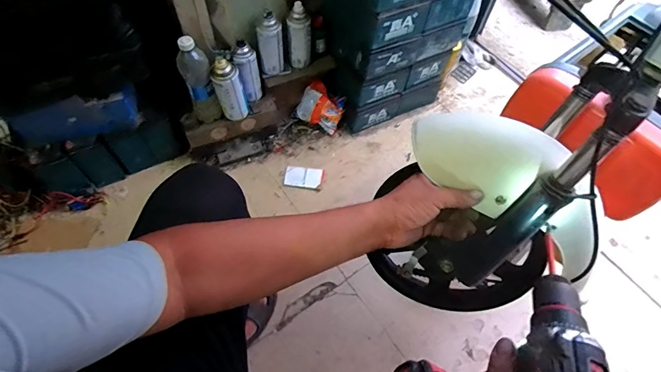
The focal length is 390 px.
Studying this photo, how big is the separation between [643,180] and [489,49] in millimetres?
999

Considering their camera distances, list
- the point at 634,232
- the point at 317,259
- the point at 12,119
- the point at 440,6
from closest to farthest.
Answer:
the point at 317,259 < the point at 12,119 < the point at 440,6 < the point at 634,232

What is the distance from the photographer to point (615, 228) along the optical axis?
3.347ft

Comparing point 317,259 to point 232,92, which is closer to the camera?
point 317,259

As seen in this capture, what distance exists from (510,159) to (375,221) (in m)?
0.184

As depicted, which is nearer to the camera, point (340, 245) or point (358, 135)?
point (340, 245)

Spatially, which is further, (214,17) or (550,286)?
(214,17)

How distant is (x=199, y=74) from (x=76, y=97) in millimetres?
249

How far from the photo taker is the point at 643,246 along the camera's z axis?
3.305 feet

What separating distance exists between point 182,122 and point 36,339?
0.778 meters

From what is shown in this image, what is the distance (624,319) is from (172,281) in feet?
3.365

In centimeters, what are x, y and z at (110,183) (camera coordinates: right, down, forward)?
(-57.1, -0.6, 100.4)

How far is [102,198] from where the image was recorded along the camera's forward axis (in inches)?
38.94

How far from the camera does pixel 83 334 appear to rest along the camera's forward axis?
271 millimetres

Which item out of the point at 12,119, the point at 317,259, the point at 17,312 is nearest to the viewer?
the point at 17,312

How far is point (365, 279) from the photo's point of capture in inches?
36.45

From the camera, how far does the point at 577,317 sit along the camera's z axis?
343mm

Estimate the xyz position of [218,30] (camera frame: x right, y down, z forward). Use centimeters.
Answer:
(-25.5, -35.5, 88.4)

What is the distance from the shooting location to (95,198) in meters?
0.984

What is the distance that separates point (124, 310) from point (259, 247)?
5.27 inches

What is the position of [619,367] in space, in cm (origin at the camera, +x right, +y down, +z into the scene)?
(61.8, 38.7, 82.8)

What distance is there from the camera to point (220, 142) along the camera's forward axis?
1.032 meters

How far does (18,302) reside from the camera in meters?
0.240
